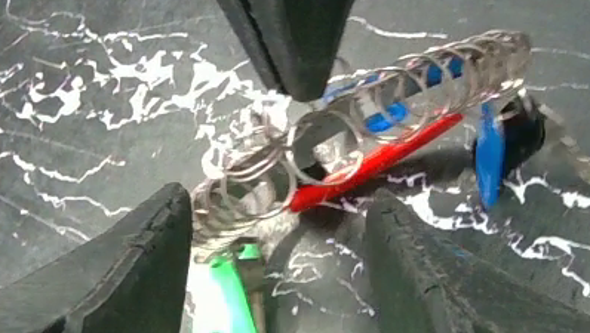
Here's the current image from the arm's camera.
Seen from the camera, which is farther off, pixel (x=15, y=17) or pixel (x=420, y=190)?
(a) pixel (x=420, y=190)
(b) pixel (x=15, y=17)
(b)

Seen from the camera, which is farther off, pixel (x=356, y=330) or pixel (x=113, y=99)?
(a) pixel (x=113, y=99)
(b) pixel (x=356, y=330)
(a)

Seen from the camera, which is farther off, pixel (x=526, y=240) or pixel (x=297, y=93)?
(a) pixel (x=526, y=240)
(b) pixel (x=297, y=93)
(a)

